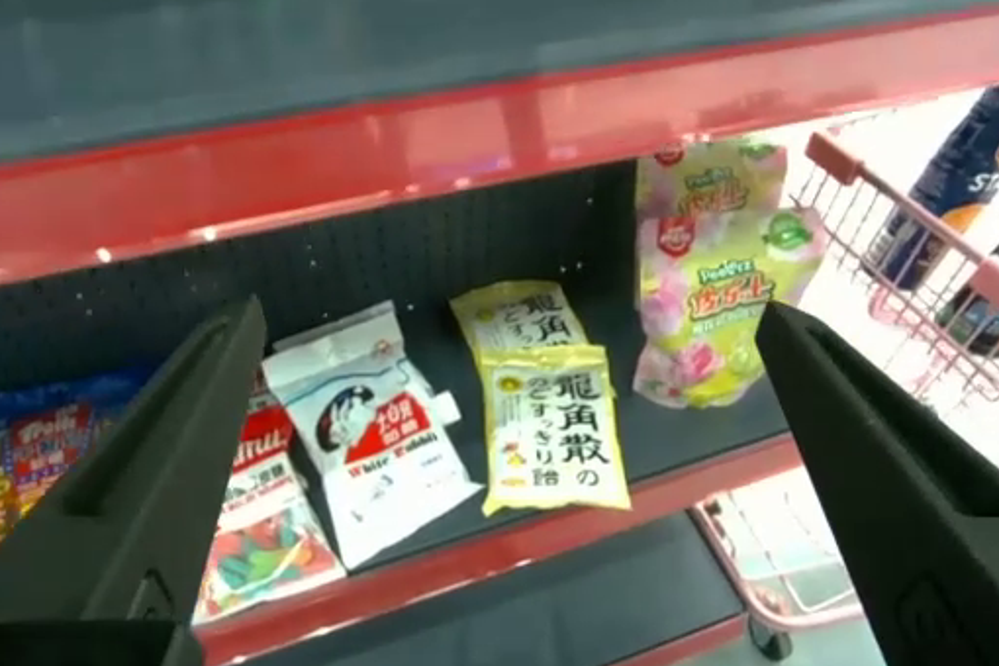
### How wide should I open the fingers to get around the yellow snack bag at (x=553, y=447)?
The yellow snack bag at (x=553, y=447): about 12.1 cm.

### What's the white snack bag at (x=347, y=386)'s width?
About 12.1 cm, judging by the image.

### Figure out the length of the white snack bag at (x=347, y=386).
Somewhere around 20.9 cm.

